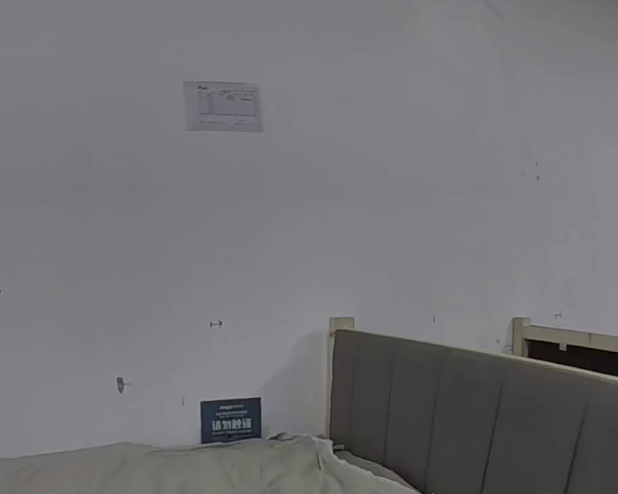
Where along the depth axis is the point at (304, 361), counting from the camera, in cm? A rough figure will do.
Estimated at 128 cm.

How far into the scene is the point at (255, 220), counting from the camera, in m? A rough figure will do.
Roughly 1.27 m from the viewpoint.

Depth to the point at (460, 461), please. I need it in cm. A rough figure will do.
66 cm from the camera.

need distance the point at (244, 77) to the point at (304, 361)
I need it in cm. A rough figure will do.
About 87 cm, straight-line.

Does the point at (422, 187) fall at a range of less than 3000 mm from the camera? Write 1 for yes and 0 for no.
1

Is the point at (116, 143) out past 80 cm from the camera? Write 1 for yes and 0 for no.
1

